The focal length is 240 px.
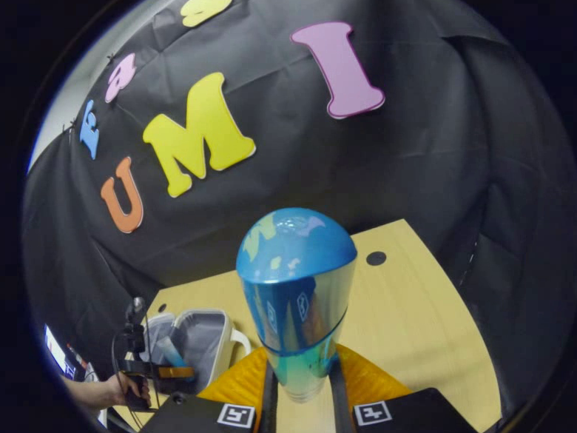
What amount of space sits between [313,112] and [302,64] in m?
0.166

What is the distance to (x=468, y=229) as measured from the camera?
2.315 ft

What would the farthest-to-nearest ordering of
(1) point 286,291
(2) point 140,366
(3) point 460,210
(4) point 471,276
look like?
(4) point 471,276, (3) point 460,210, (2) point 140,366, (1) point 286,291

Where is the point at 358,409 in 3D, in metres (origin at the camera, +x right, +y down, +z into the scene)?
(0.027, 0.089, 0.059)

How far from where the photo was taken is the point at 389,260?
55.6 cm

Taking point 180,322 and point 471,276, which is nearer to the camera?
point 180,322

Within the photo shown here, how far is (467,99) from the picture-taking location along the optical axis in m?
0.490

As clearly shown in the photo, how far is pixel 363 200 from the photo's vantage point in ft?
2.229

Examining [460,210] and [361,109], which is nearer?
[361,109]

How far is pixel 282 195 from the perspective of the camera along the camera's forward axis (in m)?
0.695

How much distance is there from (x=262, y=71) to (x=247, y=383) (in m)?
0.711

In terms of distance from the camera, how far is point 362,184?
25.83 inches

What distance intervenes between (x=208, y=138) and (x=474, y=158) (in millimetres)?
866

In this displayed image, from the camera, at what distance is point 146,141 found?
0.676 meters

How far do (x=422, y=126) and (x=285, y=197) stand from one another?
48.9cm

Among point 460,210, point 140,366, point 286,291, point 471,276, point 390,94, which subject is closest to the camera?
point 286,291

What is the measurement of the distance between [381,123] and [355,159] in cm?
14.6

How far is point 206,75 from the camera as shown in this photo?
0.545 m

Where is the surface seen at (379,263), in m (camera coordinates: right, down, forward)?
(0.239, 0.139, 0.564)

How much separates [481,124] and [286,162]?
27.56 inches

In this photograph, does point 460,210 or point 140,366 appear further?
point 460,210

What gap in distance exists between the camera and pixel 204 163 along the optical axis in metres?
0.682

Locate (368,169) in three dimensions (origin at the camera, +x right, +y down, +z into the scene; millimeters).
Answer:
(227, -160, 631)
